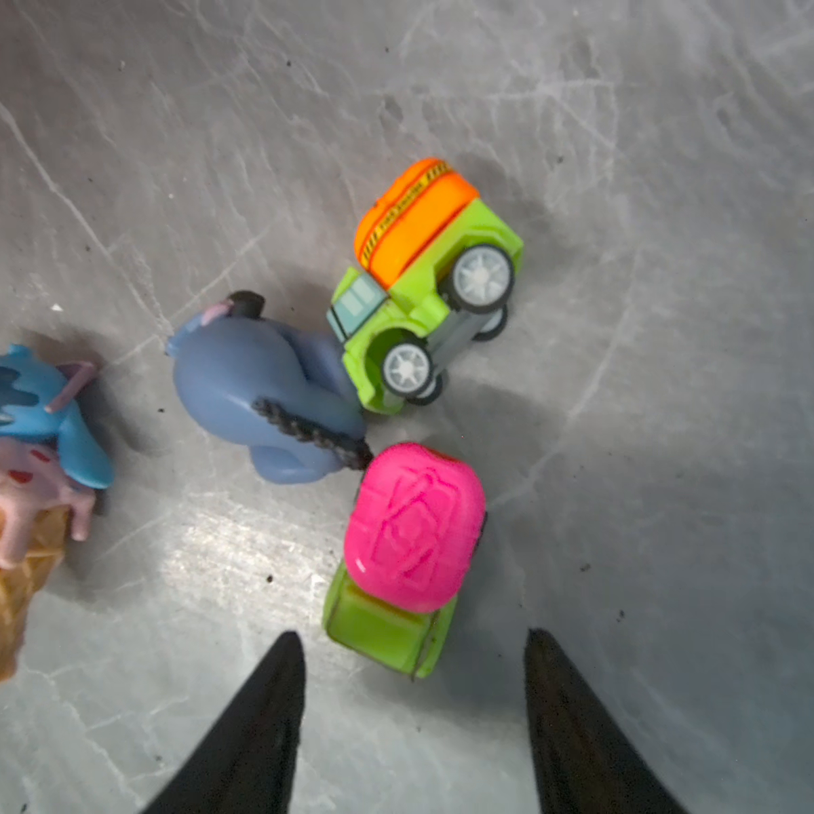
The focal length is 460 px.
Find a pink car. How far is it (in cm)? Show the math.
Pixel: (422, 504)
Endpoints: (354, 507), (474, 549)
Size in the image = sqrt((474 - 354)^2 + (549 - 507)^2) = 127 px
Physical size: about 2.5 cm
Distance from the camera = focal length * physical size / size in the image = 460 * 2.5 / 127 = 9.1 cm
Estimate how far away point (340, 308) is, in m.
0.100
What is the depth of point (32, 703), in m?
0.133
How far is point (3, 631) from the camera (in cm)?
10.6
